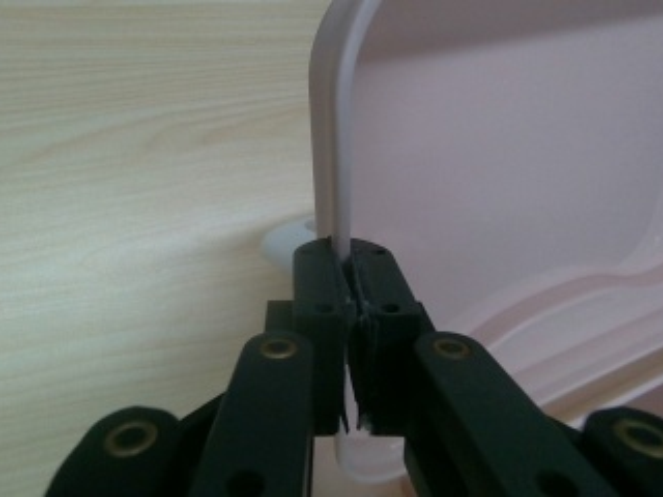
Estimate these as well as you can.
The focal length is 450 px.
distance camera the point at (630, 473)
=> approx. 55 millimeters
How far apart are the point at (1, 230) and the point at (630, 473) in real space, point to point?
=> approx. 284 millimeters
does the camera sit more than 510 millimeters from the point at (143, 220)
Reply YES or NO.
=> NO
